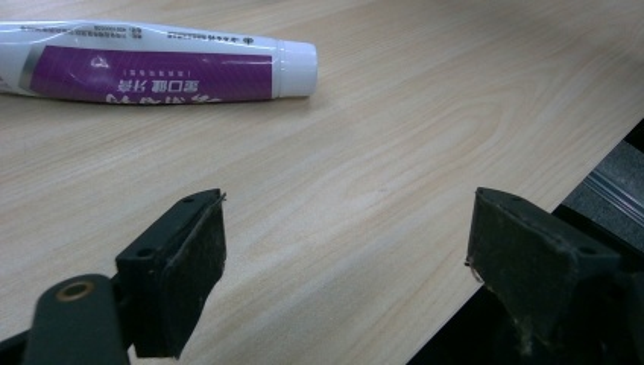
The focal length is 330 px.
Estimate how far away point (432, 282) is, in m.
0.137
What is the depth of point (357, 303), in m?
0.127
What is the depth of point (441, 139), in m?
0.184
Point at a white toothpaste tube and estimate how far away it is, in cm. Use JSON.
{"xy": [117, 63], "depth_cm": 15.2}
